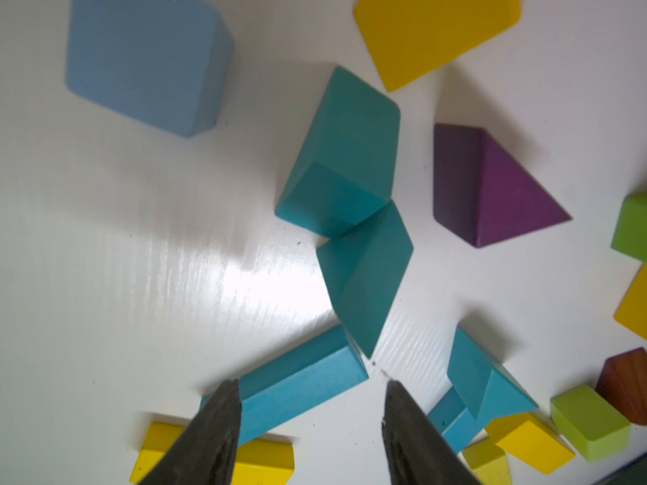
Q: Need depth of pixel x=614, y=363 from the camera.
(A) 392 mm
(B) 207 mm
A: (B)
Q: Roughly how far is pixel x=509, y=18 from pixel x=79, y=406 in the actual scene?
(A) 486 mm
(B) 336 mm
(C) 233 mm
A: (C)
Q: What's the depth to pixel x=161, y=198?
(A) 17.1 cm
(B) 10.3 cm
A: (B)
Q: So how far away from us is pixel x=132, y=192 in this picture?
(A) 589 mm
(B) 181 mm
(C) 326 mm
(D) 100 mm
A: (D)
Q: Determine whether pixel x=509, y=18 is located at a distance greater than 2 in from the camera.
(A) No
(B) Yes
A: (B)
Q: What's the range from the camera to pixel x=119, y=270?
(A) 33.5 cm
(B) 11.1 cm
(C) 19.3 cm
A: (B)
